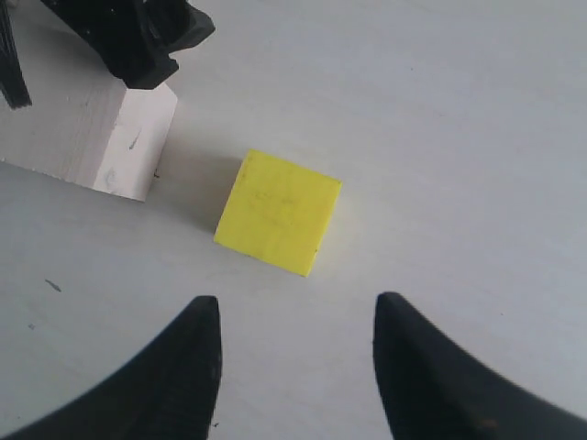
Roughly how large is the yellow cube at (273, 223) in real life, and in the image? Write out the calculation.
Actual size ~ 5.9 cm
Opposite edges: (260, 259), (295, 164)
Apparent size = sqrt((295 - 260)**2 + (259 - 164)**2) = 101 px
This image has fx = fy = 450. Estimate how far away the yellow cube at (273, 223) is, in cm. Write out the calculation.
Distance from the camera = focal length * actual size / apparent size = 450 * 5.9 / 101 = 26.3 cm
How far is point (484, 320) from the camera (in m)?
0.310
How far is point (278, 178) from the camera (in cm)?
26.5
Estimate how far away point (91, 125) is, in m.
0.251
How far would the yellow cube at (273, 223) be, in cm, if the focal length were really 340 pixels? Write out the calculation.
Distance from the camera = focal length * actual size / apparent size = 340 * 5.9 / 101 = 19.9 cm
